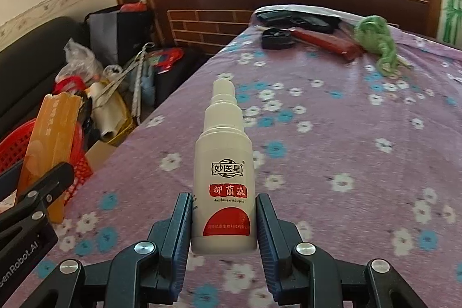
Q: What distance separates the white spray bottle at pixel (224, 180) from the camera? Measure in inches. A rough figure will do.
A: Close to 4 in.
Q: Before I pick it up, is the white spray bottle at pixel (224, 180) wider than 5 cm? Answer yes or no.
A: No
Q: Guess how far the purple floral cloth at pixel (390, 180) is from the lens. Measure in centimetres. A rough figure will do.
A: It's 22 cm away.
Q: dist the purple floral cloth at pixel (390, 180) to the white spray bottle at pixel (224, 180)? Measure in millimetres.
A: About 204 mm apart.
